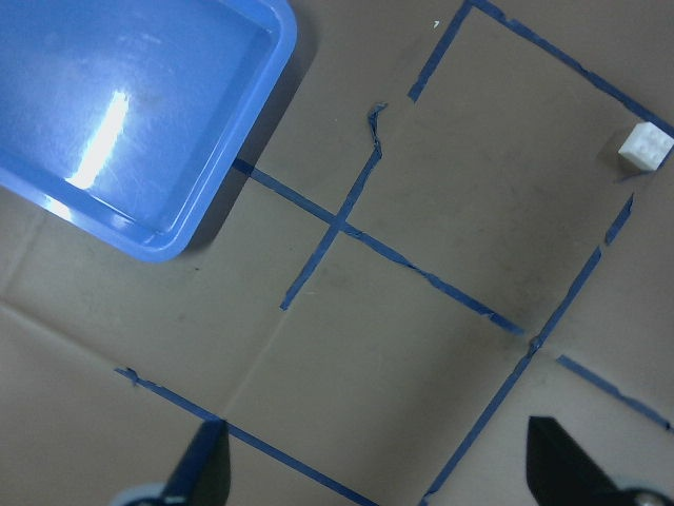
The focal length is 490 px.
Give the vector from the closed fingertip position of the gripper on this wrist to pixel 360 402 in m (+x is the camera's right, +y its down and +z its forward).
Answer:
(0.011, 0.097, 0.348)

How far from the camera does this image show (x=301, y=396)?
0.506 meters

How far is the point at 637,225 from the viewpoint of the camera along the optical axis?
1.584 feet

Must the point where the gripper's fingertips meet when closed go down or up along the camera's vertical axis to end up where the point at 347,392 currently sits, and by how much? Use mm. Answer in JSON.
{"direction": "down", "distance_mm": 87}

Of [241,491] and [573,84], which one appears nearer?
[573,84]

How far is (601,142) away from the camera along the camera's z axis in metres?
0.469

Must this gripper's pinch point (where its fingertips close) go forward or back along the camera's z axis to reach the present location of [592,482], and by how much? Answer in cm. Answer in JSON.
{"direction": "back", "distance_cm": 5.0}

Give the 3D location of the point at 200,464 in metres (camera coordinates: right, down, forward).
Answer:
(-0.034, 0.052, 0.120)

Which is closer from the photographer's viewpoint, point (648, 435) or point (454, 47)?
point (454, 47)

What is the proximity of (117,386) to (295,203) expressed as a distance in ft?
0.860

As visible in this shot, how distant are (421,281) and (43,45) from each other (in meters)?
0.417

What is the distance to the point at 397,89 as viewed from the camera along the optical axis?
18.03 inches

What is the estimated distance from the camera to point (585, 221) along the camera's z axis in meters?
0.481

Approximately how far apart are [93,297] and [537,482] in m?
0.460

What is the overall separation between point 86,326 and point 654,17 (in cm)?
62.1

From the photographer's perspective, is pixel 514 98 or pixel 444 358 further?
pixel 444 358

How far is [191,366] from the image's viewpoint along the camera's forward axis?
0.499 metres

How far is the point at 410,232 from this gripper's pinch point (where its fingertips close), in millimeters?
334

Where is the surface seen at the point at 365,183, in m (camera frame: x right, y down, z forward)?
(0.026, -0.067, 0.472)

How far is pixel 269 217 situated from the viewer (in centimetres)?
47.5

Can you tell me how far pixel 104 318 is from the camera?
0.489 m

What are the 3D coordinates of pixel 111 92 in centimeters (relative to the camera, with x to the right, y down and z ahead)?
(-21.1, -14.9, 45.3)

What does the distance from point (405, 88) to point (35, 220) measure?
37.7 centimetres

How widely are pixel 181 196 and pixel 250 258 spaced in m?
0.088

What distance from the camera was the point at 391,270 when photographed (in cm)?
48.6
